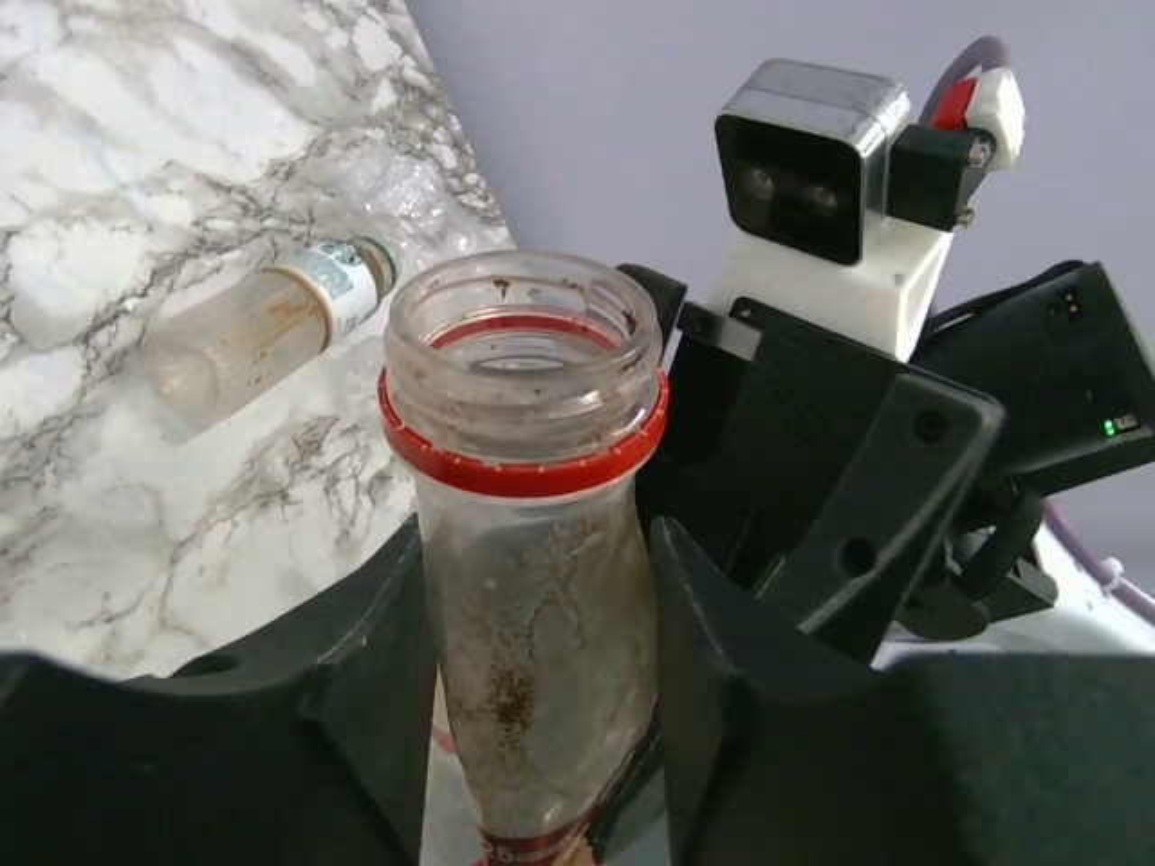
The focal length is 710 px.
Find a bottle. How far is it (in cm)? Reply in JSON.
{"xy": [213, 356], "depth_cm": 32.4}
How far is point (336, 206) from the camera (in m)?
0.481
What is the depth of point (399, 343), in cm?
10.3
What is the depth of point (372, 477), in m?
0.456
